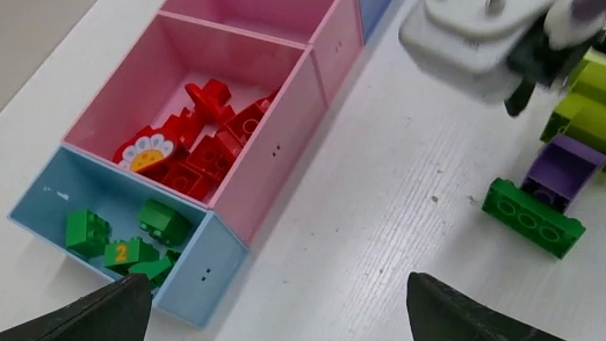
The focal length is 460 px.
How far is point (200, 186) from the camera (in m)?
0.380
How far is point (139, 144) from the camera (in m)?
0.398
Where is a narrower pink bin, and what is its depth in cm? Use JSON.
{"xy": [285, 4], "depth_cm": 42.4}
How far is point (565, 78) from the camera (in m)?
0.148
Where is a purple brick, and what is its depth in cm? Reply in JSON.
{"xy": [565, 162], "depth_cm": 27.8}
